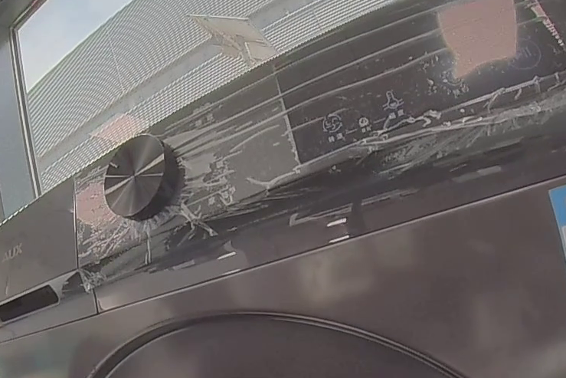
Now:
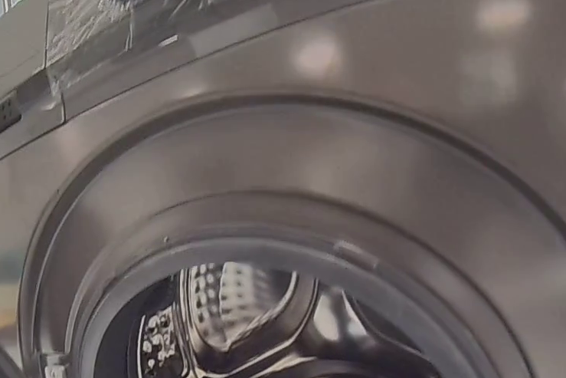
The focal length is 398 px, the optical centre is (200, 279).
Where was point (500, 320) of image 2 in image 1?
out of view
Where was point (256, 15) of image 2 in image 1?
[249, 250]
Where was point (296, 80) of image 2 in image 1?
[284, 303]
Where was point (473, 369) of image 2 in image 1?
out of view
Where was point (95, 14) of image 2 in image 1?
[118, 229]
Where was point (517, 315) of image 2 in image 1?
out of view
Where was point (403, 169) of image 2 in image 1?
[371, 374]
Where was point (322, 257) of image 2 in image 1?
out of view
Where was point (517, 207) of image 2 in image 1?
out of view
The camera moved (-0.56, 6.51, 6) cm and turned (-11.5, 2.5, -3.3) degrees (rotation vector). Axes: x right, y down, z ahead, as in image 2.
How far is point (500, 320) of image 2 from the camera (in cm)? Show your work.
In image 1: out of view, so can't triangulate
Depth ~ 15.9 cm
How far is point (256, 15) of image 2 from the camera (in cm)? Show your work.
In image 1: (249, 250)
Lens distortion: too large to triangulate
Depth ~ 17.3 cm
